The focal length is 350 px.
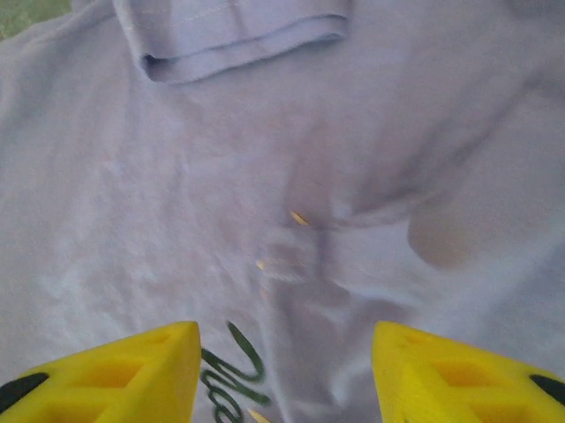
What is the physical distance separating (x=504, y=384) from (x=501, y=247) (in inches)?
3.32

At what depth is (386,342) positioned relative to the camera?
0.082m

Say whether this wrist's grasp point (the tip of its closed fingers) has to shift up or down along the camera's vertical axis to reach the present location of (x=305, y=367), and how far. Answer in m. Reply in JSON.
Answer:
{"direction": "down", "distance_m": 0.037}

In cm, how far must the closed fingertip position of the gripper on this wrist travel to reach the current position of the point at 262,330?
7.1

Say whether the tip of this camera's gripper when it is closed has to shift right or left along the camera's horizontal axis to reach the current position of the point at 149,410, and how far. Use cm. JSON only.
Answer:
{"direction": "left", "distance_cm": 2.5}

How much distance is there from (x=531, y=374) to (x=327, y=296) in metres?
0.092

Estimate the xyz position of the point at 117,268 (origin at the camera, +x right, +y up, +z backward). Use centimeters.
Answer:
(-9.0, -3.2, -18.3)

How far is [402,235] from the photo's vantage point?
142 mm

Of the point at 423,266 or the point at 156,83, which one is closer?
the point at 423,266

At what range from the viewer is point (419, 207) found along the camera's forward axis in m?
0.140

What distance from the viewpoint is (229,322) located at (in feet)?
0.541

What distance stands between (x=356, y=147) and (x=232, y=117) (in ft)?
0.196

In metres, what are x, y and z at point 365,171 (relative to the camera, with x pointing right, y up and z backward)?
(0.034, 0.016, -0.146)

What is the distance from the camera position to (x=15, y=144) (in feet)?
0.668

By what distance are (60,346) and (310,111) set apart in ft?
0.627

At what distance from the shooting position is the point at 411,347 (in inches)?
2.93

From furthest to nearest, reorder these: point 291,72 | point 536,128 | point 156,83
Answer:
point 156,83
point 291,72
point 536,128

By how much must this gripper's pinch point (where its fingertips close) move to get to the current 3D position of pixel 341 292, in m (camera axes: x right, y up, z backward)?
(0.023, -0.001, -0.056)

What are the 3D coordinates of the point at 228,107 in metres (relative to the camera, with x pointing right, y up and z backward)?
(-0.028, 0.048, -0.164)

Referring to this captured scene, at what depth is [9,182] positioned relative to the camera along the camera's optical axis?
206 millimetres

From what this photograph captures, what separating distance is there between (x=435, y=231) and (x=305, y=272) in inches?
2.26

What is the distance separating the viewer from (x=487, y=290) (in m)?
0.133

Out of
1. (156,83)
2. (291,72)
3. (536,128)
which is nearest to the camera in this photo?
(536,128)

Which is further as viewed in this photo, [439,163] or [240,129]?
[240,129]

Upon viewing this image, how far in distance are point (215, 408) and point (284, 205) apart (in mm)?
106

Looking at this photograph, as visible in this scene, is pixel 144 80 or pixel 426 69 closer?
pixel 426 69

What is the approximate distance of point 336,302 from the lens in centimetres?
15.0
